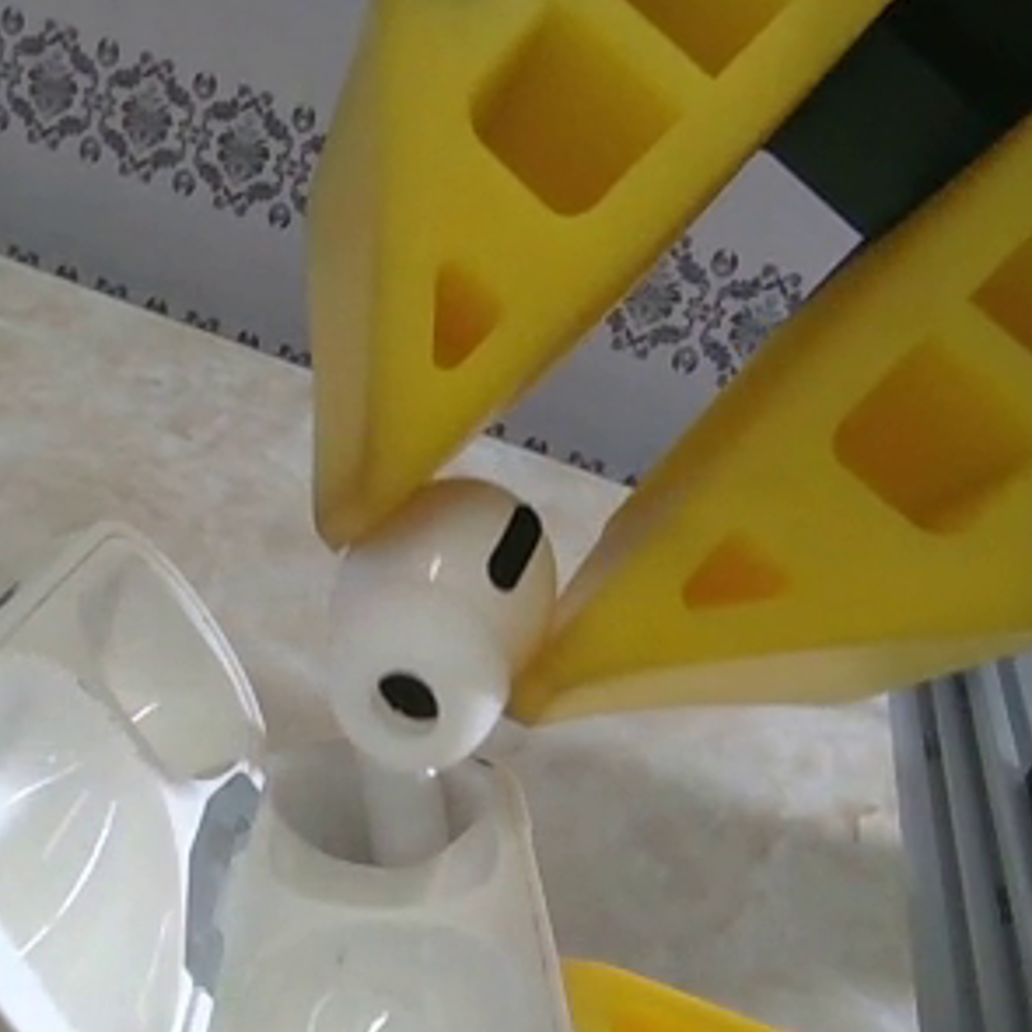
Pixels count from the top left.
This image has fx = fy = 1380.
Q1. Scanning the image column by column from left to right, which do you reach first, the earbud at (442, 599) or the lid at (8, 862)?
A1. The lid

Q2. If you scanned the image starting at its left edge, which would you reach last, the earbud at (442, 599) or the lid at (8, 862)?
A2. The earbud

